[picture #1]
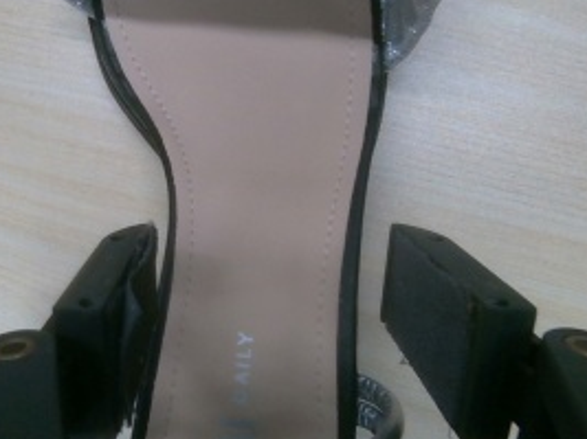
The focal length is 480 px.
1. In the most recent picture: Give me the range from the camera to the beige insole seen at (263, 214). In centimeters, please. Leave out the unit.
12.9
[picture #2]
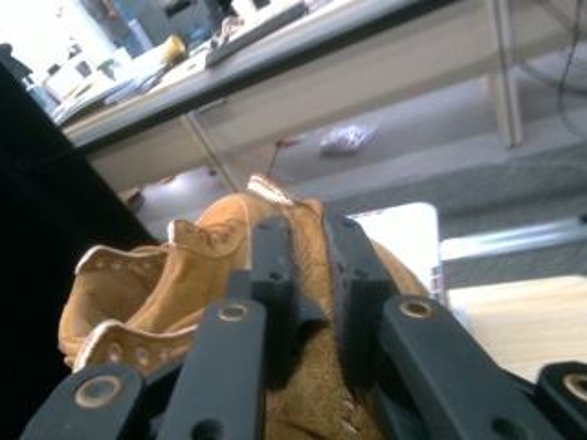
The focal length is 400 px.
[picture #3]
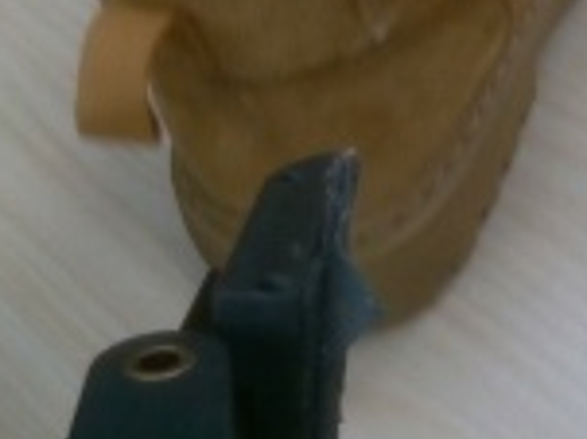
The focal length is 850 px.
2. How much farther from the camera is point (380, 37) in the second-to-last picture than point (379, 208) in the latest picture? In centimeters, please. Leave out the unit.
120.8
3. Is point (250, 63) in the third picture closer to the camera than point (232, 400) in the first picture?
no
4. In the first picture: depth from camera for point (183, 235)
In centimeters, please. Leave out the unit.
12.8
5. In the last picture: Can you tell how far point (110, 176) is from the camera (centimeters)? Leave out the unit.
29.2
